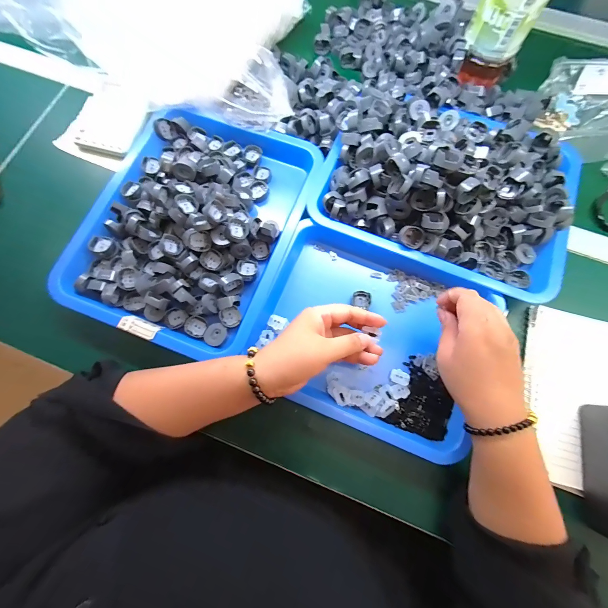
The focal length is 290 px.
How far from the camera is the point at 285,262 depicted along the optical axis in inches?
14.72

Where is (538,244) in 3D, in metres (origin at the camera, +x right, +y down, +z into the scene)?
(0.305, -0.078, 0.376)

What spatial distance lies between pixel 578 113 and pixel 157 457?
0.775m

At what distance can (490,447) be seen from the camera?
0.958 ft

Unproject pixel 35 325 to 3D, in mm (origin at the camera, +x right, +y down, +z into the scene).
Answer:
(-606, 48, 650)

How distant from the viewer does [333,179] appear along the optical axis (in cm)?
39.3

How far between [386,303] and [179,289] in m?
0.263

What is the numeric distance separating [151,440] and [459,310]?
1.133 ft

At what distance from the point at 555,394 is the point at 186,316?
484mm

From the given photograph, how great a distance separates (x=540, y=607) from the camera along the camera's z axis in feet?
0.852

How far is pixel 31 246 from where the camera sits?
54.9 cm

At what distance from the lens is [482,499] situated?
0.281 meters

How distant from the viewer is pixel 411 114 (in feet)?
1.317

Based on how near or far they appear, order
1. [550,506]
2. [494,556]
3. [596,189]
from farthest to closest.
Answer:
[596,189] → [494,556] → [550,506]

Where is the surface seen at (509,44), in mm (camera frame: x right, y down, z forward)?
(289, -365, 406)

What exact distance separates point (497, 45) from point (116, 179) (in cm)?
56.5

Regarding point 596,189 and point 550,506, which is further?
point 596,189

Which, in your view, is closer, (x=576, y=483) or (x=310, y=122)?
(x=576, y=483)

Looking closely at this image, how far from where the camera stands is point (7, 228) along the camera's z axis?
1.603ft

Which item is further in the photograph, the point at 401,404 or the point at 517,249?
the point at 517,249

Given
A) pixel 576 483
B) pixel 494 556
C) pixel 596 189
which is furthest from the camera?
pixel 596 189

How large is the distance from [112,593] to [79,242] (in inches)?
14.42

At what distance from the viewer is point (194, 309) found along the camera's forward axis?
368 millimetres
